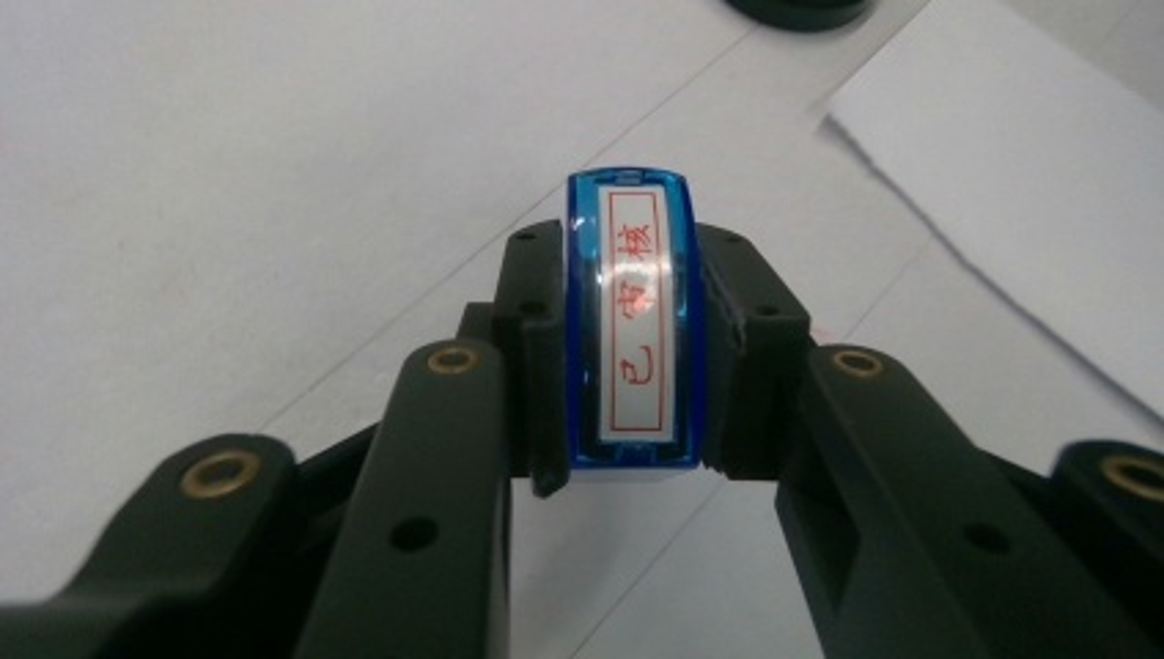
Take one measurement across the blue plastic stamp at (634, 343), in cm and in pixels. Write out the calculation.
True size ≈ 5.4 cm
Edges: (634, 168), (634, 465)
Size in the image = 465 - 168 = 297 px
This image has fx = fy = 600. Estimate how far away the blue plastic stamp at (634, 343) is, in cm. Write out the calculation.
Depth = focal length · true size / size in the image = 600 · 5.4 / 297 = 10.9 cm
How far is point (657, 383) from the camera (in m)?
0.099
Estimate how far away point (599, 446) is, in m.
0.101
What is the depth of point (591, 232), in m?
0.104
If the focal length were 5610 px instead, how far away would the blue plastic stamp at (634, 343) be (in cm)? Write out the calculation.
Depth = focal length · true size / size in the image = 5610 · 5.4 / 297 = 102.0 cm
